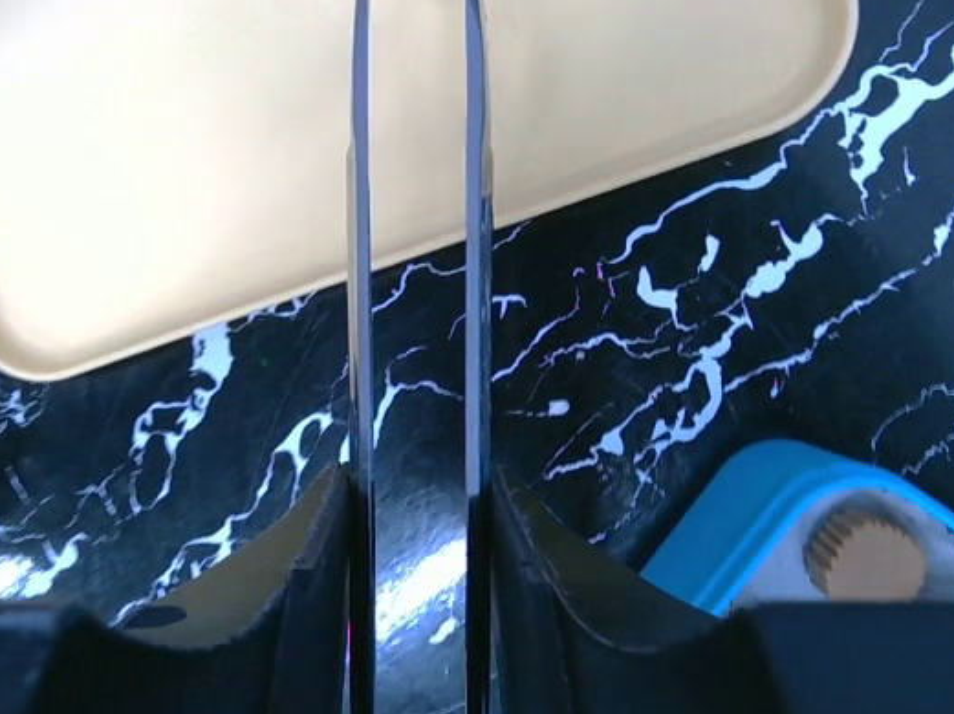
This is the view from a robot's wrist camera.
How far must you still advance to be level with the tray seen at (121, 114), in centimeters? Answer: 15.4 cm
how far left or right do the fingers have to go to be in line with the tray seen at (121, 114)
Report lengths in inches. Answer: 4.1 in to the left
